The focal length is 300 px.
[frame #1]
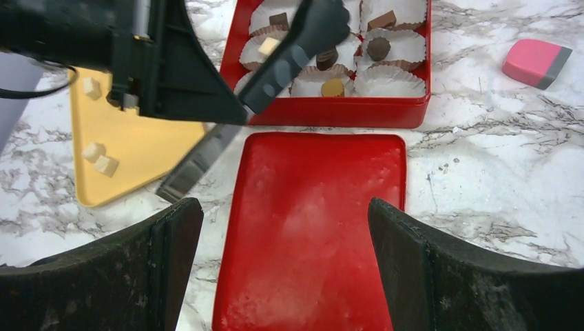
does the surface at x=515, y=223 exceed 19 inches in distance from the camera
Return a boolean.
false
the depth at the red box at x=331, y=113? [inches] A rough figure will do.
14
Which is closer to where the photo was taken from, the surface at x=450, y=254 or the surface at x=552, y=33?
surface at x=450, y=254
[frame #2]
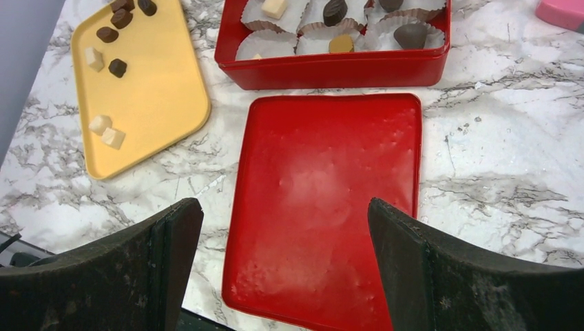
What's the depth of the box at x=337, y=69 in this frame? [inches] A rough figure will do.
12
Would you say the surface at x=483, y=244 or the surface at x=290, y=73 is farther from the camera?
surface at x=290, y=73
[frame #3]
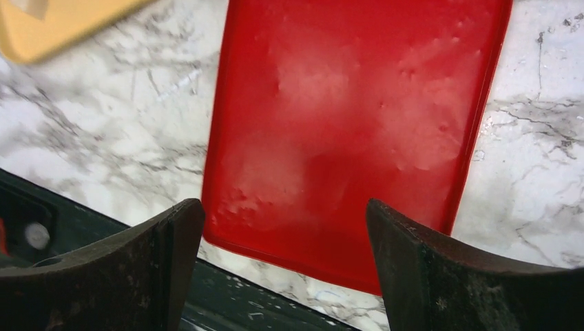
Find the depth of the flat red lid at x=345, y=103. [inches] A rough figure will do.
9
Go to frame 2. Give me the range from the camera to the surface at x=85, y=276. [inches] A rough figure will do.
3
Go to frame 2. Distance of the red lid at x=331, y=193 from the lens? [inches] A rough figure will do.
13
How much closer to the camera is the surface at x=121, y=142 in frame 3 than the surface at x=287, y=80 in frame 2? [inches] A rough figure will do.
2
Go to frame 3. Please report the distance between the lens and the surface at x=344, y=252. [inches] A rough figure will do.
10
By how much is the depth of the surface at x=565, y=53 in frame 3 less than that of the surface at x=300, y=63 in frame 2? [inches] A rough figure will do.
5
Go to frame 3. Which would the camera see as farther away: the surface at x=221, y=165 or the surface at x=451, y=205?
surface at x=221, y=165
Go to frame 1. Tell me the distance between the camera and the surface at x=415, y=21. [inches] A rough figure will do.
15
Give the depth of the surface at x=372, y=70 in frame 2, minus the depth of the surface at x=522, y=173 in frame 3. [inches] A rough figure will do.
4
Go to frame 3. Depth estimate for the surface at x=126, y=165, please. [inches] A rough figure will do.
12
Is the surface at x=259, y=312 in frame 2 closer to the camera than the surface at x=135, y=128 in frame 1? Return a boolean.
true
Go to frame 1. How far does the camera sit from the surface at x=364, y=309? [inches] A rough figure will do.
12
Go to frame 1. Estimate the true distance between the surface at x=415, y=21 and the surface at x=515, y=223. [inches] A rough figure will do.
10
